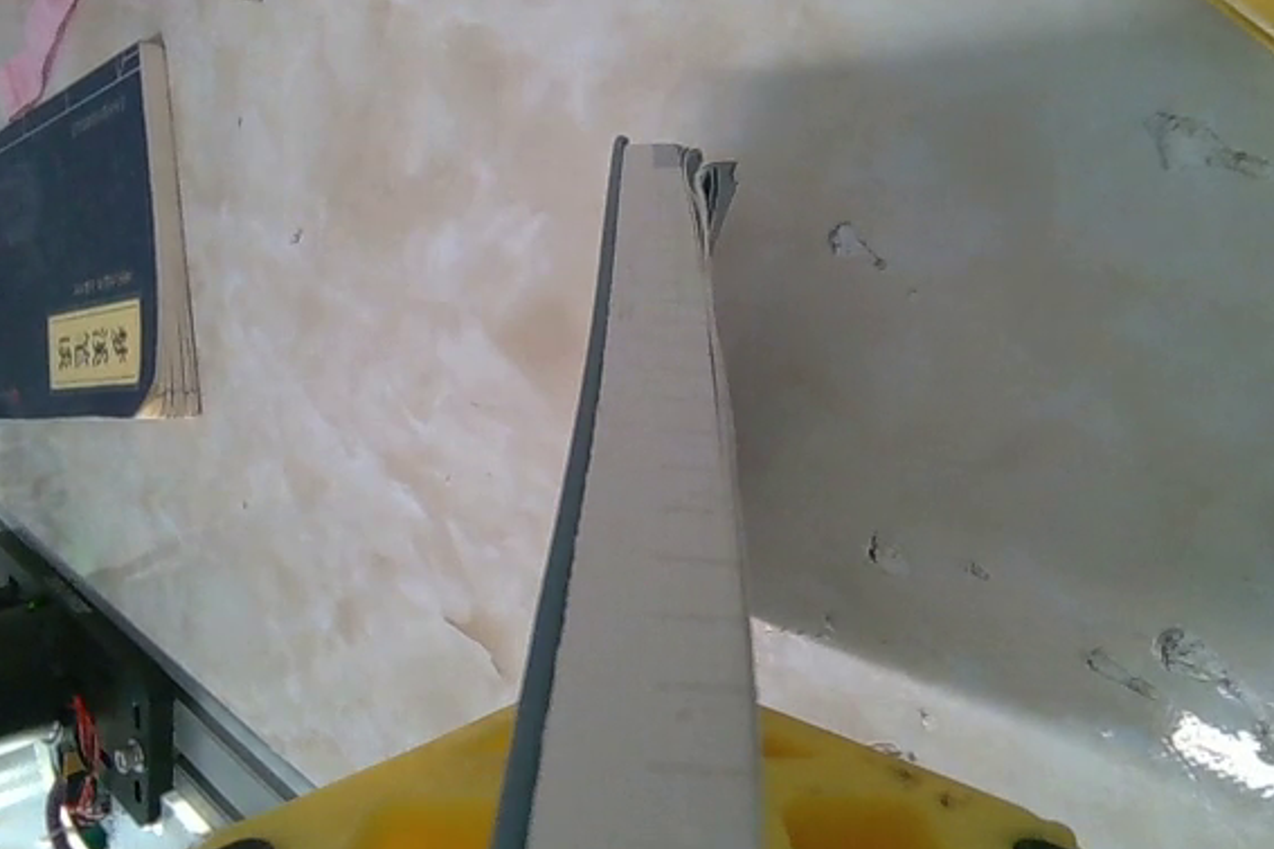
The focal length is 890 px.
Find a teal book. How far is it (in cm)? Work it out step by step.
Location: (86, 311)
Endpoints: (88, 75), (88, 415)
Size in pixels = 415 - 75 = 340 px
True size ≈ 12.8 cm
Distance from the camera = focal length * true size / size in pixels = 890 * 12.8 / 340 = 33.5 cm
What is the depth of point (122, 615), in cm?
38.0
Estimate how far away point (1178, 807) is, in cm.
12.9
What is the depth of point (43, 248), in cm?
36.7
